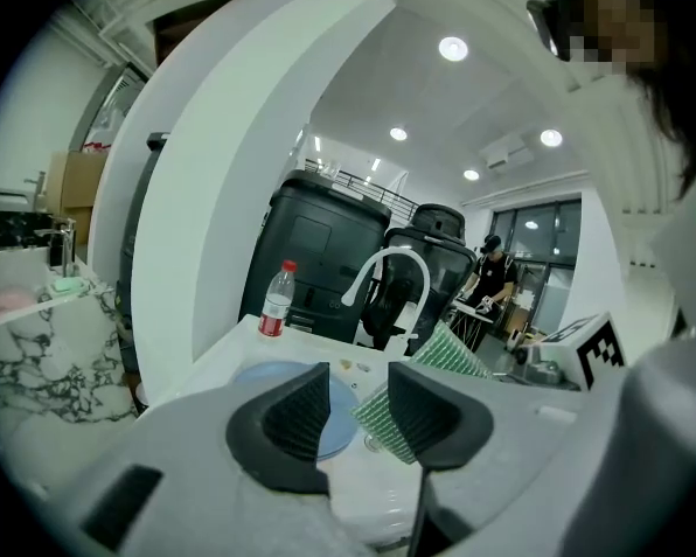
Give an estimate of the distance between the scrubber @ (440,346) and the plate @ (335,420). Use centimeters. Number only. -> 27.8
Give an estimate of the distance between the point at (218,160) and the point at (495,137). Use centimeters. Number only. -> 601.6
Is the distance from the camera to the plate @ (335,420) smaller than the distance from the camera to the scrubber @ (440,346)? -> no
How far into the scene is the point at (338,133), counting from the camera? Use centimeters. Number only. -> 503.5
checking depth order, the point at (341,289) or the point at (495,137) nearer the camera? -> point at (341,289)
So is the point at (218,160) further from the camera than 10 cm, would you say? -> yes
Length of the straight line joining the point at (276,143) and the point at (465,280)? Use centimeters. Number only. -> 101.0
